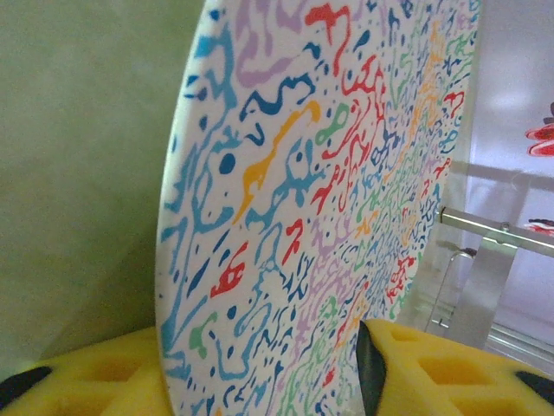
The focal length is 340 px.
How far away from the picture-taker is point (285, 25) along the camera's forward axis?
0.068 meters

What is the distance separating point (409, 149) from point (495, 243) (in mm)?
215

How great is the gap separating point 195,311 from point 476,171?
426 mm

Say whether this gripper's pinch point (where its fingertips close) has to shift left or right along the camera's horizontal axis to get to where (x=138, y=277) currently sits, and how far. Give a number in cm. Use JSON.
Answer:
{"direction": "left", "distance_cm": 3.4}

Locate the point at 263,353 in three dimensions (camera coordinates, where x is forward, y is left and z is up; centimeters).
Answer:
(10.5, 0.4, -4.5)

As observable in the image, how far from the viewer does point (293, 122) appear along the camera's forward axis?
81mm

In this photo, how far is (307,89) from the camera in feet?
0.271

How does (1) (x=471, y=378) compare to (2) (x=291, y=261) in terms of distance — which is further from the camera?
(2) (x=291, y=261)

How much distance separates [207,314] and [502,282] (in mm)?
325

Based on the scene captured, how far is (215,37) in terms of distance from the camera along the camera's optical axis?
54 mm

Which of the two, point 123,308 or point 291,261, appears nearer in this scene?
point 123,308

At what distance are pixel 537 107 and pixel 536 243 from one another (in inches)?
4.78

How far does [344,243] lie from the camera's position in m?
0.139

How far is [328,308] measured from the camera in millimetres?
144

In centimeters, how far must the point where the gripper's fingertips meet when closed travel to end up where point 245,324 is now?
1.1

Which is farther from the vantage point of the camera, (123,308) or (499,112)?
(499,112)

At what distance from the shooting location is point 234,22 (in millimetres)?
56

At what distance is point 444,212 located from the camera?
0.345 meters

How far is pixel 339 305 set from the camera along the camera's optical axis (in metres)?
0.154

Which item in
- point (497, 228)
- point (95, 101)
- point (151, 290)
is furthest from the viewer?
point (497, 228)

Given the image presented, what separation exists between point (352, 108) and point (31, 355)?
10.3cm

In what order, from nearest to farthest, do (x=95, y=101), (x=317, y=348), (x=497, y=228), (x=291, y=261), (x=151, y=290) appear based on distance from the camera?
1. (x=95, y=101)
2. (x=151, y=290)
3. (x=291, y=261)
4. (x=317, y=348)
5. (x=497, y=228)

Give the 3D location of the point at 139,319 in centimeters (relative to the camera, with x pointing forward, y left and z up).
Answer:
(8.3, 3.4, -2.7)

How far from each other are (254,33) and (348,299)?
13.1 centimetres

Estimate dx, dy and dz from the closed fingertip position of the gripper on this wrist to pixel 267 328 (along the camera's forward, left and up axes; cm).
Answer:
(0.7, 0.4, -0.7)

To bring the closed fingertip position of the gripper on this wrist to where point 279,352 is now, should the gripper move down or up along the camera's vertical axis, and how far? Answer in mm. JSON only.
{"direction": "down", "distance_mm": 20}

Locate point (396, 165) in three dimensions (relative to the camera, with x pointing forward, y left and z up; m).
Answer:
(0.168, -0.059, 0.021)
